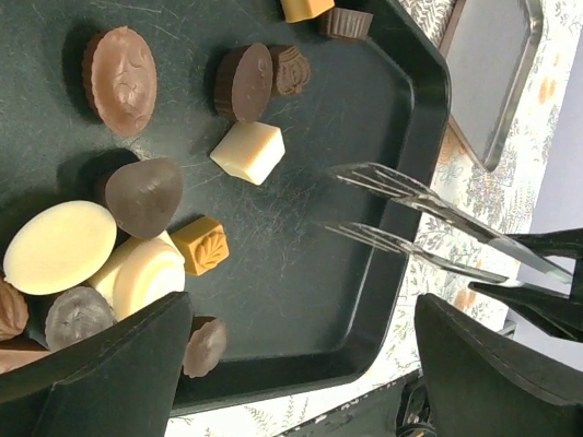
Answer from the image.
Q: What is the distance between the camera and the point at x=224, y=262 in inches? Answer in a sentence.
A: The camera's distance to the point at x=224, y=262 comes out to 9.8 inches.
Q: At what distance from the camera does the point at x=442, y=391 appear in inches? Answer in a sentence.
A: Relative to the camera, the point at x=442, y=391 sits at a depth of 4.5 inches.
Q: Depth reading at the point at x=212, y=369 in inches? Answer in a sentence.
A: Looking through the camera, the point at x=212, y=369 is about 9.8 inches away.
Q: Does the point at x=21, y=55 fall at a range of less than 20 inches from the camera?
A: yes
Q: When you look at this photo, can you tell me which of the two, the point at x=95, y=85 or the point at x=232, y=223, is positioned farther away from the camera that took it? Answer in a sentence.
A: Ranking the point at x=95, y=85 and the point at x=232, y=223 by depth, the farther comes out as the point at x=232, y=223.
